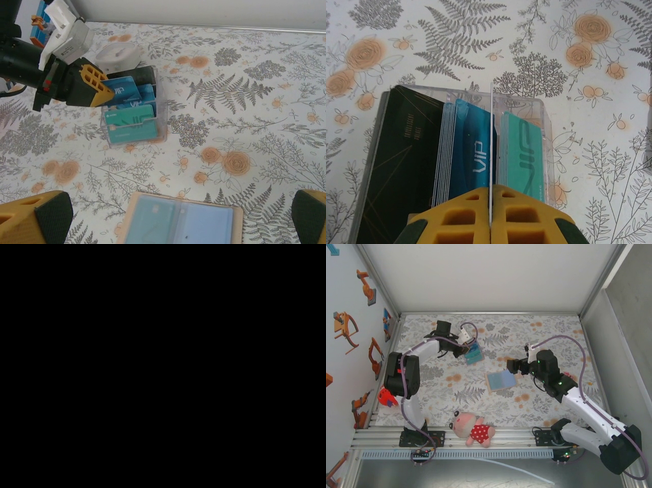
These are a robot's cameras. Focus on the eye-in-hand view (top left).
1. The teal card at pixel (149, 225) is the target. How far do I shift sideways and vertically to align?
[A] left by 4 cm / down by 19 cm
[B] left by 4 cm / up by 19 cm
[C] right by 4 cm / up by 19 cm
[D] right by 4 cm / down by 19 cm
[A] left by 4 cm / down by 19 cm
2. The holder at pixel (225, 231) is the target. How far do I shift sideways and vertically to align?
[A] right by 6 cm / up by 17 cm
[B] left by 6 cm / up by 17 cm
[C] left by 6 cm / down by 17 cm
[D] right by 6 cm / down by 17 cm
[D] right by 6 cm / down by 17 cm
3. Is the gripper lined up with the box at pixel (162, 113) to within 5 cm?
[A] Yes
[B] No
[B] No
4. i need the depth for the holder at pixel (225, 231)
[A] 97 cm
[B] 27 cm
[C] 51 cm
[D] 182 cm
[B] 27 cm
